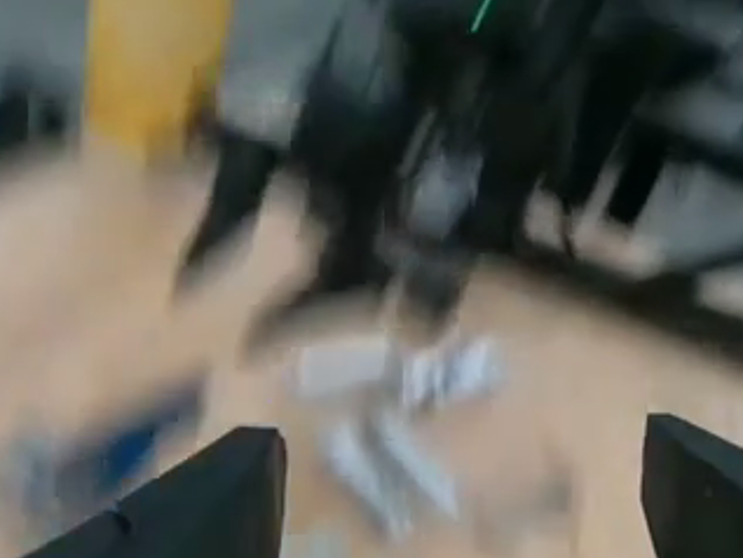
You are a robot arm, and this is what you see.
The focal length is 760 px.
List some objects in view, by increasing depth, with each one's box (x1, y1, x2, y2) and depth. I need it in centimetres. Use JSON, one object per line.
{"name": "blue object", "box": [73, 380, 206, 495], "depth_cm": 38.9}
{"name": "white plastic object", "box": [321, 420, 413, 542], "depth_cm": 43.1}
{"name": "white plastic object", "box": [370, 410, 459, 518], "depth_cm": 45.6}

